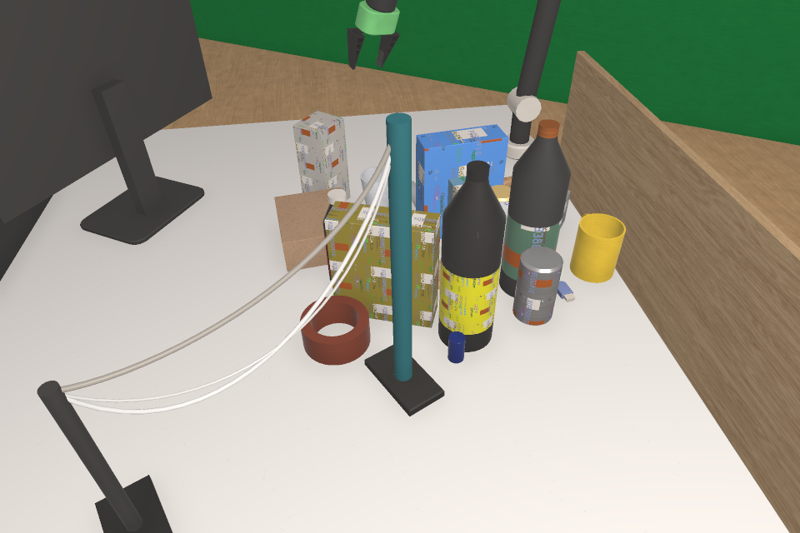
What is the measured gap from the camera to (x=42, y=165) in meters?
1.00

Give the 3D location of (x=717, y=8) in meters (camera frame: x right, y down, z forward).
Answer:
(1.478, -1.202, 2.689)

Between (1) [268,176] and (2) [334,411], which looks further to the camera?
(1) [268,176]

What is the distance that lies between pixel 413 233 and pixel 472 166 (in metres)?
0.14

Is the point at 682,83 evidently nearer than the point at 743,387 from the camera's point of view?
No

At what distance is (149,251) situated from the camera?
1.13 meters

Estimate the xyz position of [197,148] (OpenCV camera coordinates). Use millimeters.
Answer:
(-513, -298, 1457)

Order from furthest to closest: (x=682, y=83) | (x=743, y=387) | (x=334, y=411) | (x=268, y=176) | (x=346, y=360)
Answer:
(x=682, y=83) → (x=268, y=176) → (x=743, y=387) → (x=346, y=360) → (x=334, y=411)

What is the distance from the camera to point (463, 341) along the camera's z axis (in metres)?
0.87

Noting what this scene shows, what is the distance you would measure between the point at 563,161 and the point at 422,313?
32.4cm

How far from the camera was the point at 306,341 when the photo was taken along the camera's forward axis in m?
0.90

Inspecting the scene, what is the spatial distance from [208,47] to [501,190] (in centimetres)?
370.3

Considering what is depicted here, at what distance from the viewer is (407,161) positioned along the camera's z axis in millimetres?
624

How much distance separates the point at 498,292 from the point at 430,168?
25.4cm

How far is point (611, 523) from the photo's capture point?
0.70m

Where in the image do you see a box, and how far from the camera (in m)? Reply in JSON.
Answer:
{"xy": [322, 152], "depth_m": 1.127}

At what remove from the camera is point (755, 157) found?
277.3cm

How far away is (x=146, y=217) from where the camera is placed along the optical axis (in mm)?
1205
